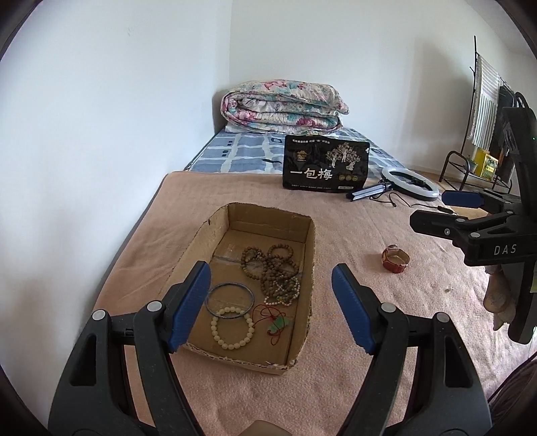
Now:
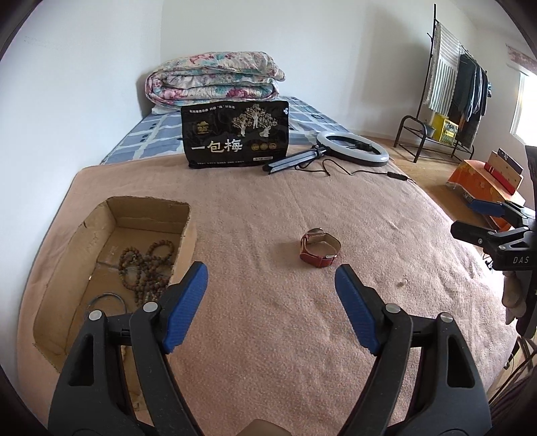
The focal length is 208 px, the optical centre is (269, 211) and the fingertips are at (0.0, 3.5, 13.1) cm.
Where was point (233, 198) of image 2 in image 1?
[327, 217]
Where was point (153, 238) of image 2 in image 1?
[270, 241]
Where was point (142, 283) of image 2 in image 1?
[269, 275]
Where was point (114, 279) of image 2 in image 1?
[236, 271]
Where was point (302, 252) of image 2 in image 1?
[384, 260]
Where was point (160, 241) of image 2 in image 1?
[279, 244]
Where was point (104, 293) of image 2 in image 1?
[226, 282]
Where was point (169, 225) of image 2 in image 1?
[284, 232]
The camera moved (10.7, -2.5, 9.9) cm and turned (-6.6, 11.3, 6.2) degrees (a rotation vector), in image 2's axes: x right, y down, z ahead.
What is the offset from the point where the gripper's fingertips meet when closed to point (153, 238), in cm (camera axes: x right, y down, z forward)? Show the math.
Same point in image 1: (270, 241)
Lens distortion: too large to triangulate
Estimated depth ~ 28.1 cm
Right of the camera ~ -17.8 cm
Down from the camera ~ 4.2 cm
Offset = (right, down, depth) - fingertips = (-17.8, 4.2, 28.1) - (0.0, 3.5, 13.1) = (-17.8, 0.7, 15.0) cm
Would closing now pinch that exact spot? no
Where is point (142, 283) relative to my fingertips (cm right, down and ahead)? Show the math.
Same point in image 1: (269, 275)
Lens distortion: too large to triangulate
Estimated depth ~ 21.0 cm
Right of the camera ~ -15.6 cm
Down from the camera ~ 9.0 cm
Offset = (right, down, depth) - fingertips = (-15.6, 9.0, 21.0) - (0.0, 3.5, 13.1) = (-15.6, 5.5, 7.9) cm
Would closing now pinch that exact spot? no
